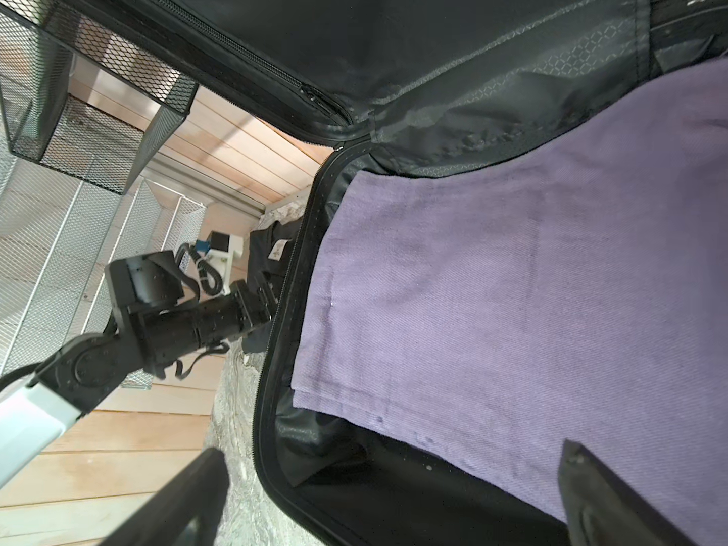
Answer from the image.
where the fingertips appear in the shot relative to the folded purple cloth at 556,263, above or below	Below.
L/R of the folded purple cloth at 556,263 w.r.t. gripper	Right.
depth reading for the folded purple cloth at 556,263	229 mm.
